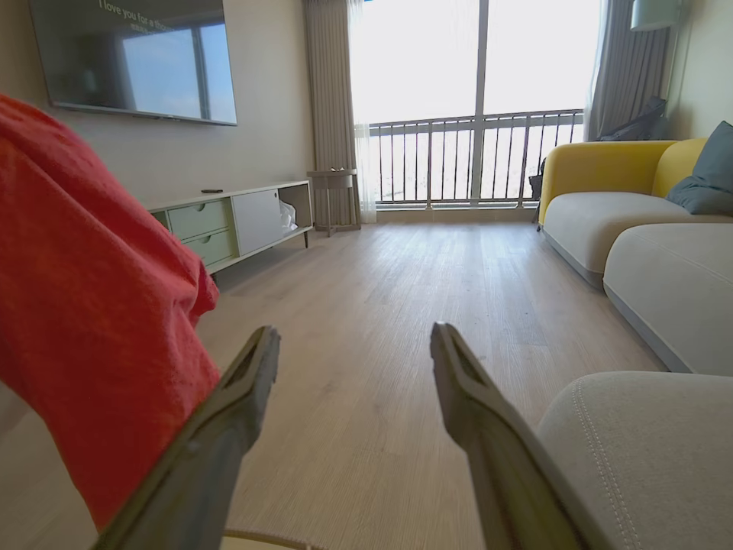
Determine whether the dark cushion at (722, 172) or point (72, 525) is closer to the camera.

Point (72, 525) is closest.

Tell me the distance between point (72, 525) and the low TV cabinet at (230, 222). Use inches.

Looks like 54.6 in.

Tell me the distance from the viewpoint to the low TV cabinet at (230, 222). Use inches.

Depth: 72.6 in.

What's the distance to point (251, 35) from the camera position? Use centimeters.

It's 254.5 cm away.

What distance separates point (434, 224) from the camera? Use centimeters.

343.1 cm from the camera.

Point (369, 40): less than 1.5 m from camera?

No

